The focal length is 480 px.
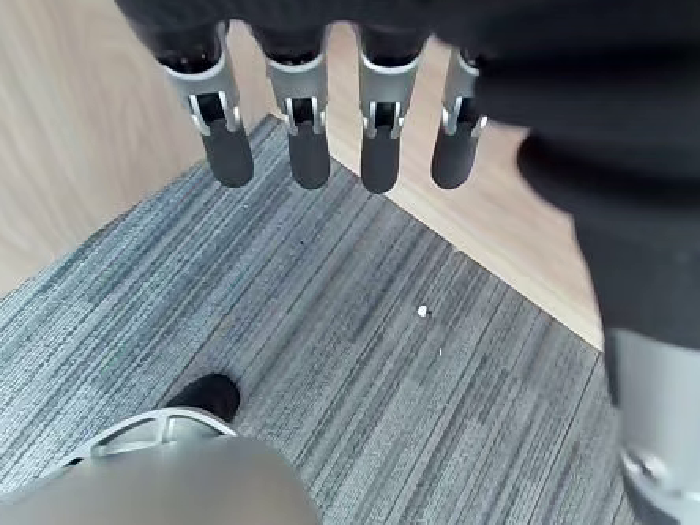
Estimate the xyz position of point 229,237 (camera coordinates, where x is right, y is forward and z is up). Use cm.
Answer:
(-16.1, 64.7, 3.4)

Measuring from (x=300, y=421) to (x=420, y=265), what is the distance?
27.5 centimetres

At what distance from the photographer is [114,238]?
61.4cm

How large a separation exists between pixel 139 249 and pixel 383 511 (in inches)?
17.75

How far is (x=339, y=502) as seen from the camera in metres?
0.583

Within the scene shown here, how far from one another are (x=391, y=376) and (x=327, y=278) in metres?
0.160

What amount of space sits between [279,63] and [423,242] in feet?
1.926

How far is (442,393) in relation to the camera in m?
0.651

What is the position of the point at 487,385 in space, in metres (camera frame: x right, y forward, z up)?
(0.196, 0.669, -0.175)

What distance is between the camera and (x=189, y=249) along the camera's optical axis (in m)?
0.631

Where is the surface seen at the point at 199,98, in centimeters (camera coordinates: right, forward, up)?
(-3.9, 12.6, 4.3)

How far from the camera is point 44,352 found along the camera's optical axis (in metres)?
0.564

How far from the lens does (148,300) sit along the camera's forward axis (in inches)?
23.73

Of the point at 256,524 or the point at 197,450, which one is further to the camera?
the point at 197,450

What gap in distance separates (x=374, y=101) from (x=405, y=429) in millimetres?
556

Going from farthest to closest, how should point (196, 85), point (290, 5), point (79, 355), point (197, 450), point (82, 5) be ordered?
point (79, 355)
point (82, 5)
point (197, 450)
point (196, 85)
point (290, 5)

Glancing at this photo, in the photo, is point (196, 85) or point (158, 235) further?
point (158, 235)

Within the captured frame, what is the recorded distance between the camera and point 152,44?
0.305ft

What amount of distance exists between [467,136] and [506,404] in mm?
607

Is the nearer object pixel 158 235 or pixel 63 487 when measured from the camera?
pixel 63 487

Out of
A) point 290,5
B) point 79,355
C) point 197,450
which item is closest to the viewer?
point 290,5

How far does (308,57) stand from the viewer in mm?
135

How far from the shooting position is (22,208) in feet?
1.425
